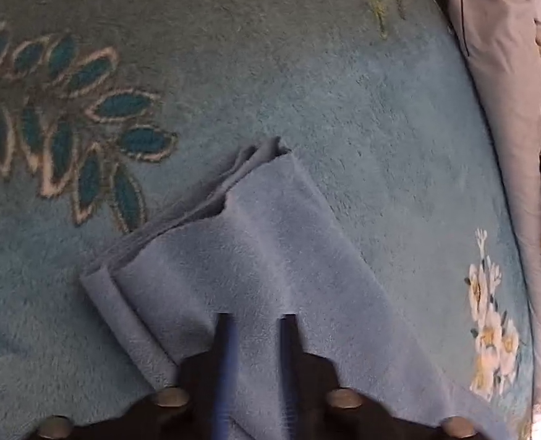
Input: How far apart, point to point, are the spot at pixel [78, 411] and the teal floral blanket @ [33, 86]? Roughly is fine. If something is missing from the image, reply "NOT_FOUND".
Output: 11 centimeters.
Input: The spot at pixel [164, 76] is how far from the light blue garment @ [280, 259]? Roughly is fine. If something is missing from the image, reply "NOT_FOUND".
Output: 9 centimeters.
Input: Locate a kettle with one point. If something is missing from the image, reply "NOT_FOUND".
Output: NOT_FOUND
